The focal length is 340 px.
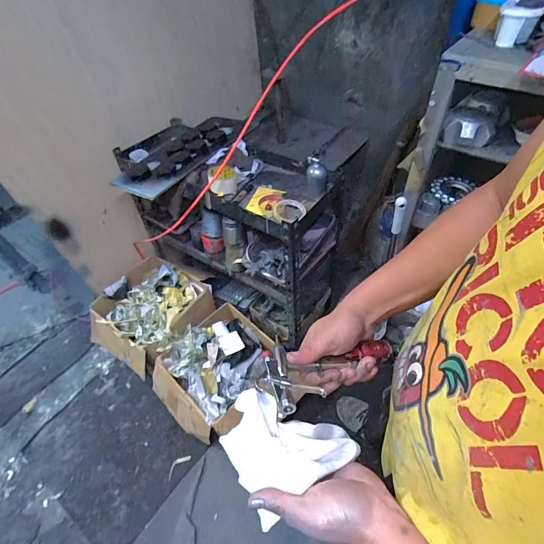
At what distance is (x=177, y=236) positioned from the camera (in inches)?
55.53

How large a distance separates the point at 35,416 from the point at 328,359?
4.950ft

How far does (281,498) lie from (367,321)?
233 mm

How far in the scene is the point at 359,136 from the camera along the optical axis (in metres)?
1.46

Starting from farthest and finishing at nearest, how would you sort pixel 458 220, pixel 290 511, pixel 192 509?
pixel 192 509 → pixel 458 220 → pixel 290 511

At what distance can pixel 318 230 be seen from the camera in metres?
1.22

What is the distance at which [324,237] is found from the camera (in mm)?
1170

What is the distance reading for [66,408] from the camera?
1.43 metres

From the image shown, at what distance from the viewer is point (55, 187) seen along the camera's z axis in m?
1.17

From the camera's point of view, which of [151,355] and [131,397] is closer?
[151,355]

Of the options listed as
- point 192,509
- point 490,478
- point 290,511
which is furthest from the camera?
point 192,509

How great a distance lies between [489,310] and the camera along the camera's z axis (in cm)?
25.0

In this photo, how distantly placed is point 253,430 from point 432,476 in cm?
18.3

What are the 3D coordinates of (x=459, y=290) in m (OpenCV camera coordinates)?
(0.168, 0.017, 0.294)

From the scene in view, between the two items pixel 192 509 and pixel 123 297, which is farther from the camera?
pixel 123 297

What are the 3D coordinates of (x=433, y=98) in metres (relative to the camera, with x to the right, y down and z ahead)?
(0.399, -0.427, 0.825)

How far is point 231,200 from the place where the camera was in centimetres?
106.9

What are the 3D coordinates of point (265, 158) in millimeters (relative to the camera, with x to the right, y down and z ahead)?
(-23, -412, 1242)

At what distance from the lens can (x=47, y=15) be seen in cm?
105.5

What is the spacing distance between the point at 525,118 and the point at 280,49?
0.88 meters

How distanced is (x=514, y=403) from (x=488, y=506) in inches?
2.76

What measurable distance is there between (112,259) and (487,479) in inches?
58.72
